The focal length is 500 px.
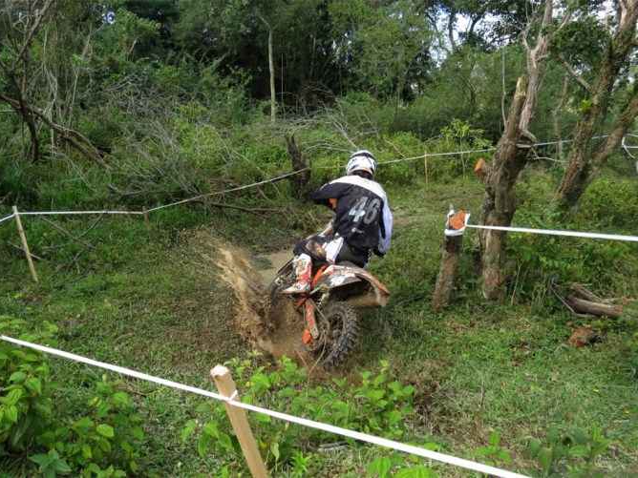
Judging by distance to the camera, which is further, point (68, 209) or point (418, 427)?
point (68, 209)

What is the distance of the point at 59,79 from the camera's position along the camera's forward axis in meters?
9.72

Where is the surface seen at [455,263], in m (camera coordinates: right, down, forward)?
(1.19, 0.22, 4.38)

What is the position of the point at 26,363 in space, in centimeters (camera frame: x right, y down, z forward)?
(-138, 59, 238)

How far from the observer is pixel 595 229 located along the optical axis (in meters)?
5.37

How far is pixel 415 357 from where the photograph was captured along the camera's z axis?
3.75m

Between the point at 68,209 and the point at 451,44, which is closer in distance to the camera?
the point at 68,209

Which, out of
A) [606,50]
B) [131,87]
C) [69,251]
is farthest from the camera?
[131,87]

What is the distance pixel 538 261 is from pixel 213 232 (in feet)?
13.5

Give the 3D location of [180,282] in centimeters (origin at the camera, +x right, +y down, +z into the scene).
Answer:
(-144, 46, 527)

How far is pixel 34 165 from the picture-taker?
7.73 m

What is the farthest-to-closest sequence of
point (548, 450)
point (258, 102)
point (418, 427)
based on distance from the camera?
point (258, 102) → point (418, 427) → point (548, 450)

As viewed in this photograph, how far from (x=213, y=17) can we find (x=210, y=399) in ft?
53.1

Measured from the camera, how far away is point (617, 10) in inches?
232

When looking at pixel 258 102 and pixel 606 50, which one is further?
pixel 258 102

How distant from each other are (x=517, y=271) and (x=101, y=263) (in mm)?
4417

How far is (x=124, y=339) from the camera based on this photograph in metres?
4.13

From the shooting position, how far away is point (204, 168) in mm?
7745

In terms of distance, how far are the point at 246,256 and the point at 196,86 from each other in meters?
9.61

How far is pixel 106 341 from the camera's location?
13.3 ft

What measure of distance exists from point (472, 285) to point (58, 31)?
8914mm

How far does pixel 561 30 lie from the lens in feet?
18.3

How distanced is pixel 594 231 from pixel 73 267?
222 inches
